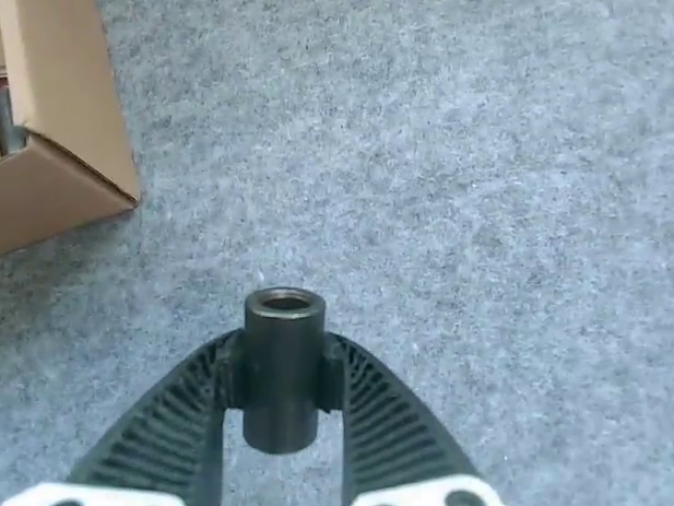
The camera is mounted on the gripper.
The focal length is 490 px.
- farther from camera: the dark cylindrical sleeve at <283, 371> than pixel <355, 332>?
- no
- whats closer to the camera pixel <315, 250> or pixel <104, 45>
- pixel <315, 250>
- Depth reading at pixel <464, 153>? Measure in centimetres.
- 18.7 cm
